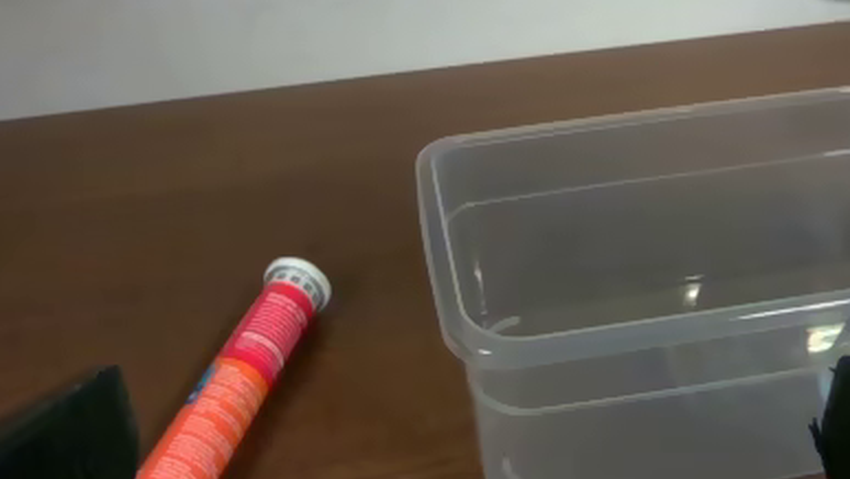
A vertical line starts at the photo's centre and slides sideways. To cross the orange tube before reaching a side edge, which way should it slide, left or right?

Left.

If the camera pans right, does the container at 670,255 leave the frame earlier or later than whatever is at the centre right now?

Later.

To shove the orange tube toward the middle of the image, which side of it do you press on, right or left?

Left.

